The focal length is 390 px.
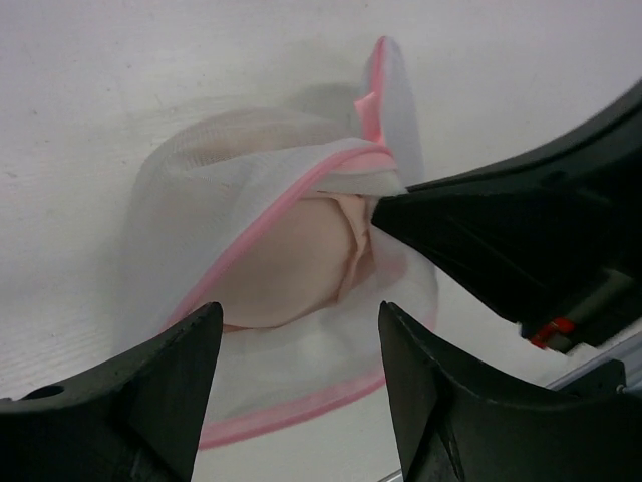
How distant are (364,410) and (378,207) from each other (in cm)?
23.8

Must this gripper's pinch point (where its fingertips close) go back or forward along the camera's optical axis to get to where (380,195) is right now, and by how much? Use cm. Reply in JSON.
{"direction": "forward", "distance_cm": 3.9}

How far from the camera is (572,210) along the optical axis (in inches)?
5.46

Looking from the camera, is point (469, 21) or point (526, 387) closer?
point (526, 387)

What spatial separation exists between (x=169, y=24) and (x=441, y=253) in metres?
0.239

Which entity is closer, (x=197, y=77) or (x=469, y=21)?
(x=197, y=77)

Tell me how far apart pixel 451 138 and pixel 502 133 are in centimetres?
6.5

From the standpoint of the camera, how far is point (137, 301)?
0.880 ft

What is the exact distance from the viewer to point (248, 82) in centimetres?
28.9

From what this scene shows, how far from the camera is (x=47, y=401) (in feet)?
0.211

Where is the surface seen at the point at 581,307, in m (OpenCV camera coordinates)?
(0.095, 0.024, 0.145)

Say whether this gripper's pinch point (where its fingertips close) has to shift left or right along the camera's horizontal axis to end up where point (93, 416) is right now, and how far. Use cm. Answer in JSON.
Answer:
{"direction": "left", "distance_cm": 3.0}

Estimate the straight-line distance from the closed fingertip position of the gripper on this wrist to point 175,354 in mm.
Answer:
59

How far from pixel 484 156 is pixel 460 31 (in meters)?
0.117

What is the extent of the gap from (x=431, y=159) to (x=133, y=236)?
0.846 feet

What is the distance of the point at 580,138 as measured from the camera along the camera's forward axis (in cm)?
14.3

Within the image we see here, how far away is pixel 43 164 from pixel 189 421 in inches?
8.63

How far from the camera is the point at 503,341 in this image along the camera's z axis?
41.9cm

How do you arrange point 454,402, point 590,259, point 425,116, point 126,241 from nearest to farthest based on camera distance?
1. point 454,402
2. point 590,259
3. point 126,241
4. point 425,116

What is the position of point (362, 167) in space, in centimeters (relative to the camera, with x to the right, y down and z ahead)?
(1.6, -3.4, 17.5)

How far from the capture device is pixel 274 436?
12.69 inches

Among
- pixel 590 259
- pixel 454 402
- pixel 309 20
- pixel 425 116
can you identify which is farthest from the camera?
pixel 425 116

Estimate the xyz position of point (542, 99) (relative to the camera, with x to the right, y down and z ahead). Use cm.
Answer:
(22.7, -15.2, 40.9)

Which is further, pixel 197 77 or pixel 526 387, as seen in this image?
pixel 197 77

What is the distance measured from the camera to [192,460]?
111mm

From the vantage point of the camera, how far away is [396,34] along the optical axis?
334 millimetres

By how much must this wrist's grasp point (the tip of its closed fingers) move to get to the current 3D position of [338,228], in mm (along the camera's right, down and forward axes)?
(14, -33, 61)
